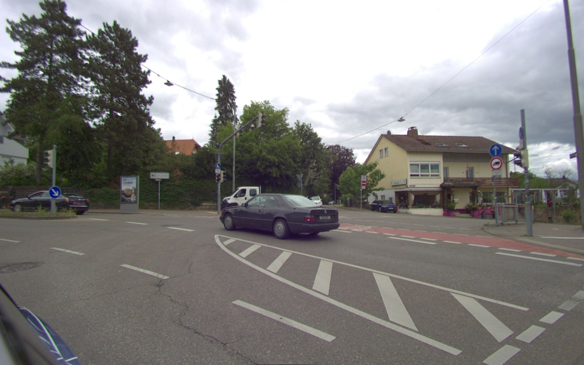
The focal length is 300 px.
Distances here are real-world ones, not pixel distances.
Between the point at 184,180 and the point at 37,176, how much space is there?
12150 millimetres

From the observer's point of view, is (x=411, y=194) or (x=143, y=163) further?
(x=411, y=194)

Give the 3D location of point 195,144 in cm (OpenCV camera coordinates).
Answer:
(-2394, -937, 7928)

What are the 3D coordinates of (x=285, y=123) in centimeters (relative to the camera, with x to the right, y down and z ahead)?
(-22, -592, 3171)

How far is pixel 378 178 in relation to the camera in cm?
3634

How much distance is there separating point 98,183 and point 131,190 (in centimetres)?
654

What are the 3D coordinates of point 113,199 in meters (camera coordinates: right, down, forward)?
(-14.73, 1.48, 25.69)

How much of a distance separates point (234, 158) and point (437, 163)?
2364cm

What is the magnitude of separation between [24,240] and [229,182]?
20.3 metres

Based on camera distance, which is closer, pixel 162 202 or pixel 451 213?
pixel 162 202

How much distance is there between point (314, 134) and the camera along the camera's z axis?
41.7 meters

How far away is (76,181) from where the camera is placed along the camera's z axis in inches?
988

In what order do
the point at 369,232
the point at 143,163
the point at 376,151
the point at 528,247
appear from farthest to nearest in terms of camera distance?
the point at 376,151
the point at 143,163
the point at 369,232
the point at 528,247

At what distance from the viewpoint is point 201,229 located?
38.1ft

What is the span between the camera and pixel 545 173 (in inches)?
1854

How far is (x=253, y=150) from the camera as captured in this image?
29.9m

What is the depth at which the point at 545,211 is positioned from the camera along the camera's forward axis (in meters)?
36.1

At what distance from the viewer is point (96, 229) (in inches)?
434

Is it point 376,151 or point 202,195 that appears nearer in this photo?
point 202,195

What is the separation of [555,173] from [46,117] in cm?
6386

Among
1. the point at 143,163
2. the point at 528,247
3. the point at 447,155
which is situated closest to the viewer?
the point at 528,247

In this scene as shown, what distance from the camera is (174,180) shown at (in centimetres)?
2720

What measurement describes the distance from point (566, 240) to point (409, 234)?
454 centimetres
